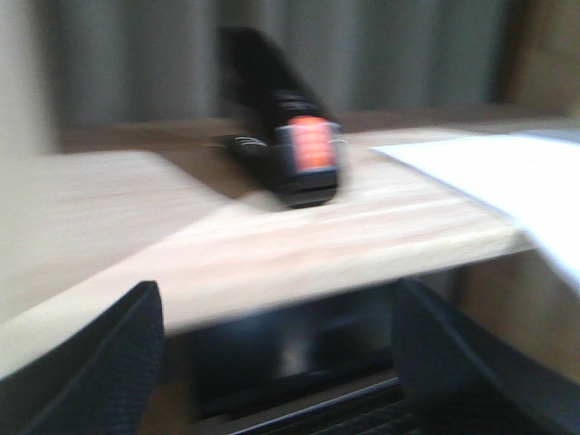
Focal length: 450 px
left/right + up/down from the tool axis to the stapler at (290, 144)

Right by 0.009 metres; up by 0.009 metres.

how far from the paper at (507, 181) are the gripper tips right now

About 0.269 metres.

How far forward is the stapler at (290, 144), measured from the fingertips along where the gripper points?

About 0.138 metres.

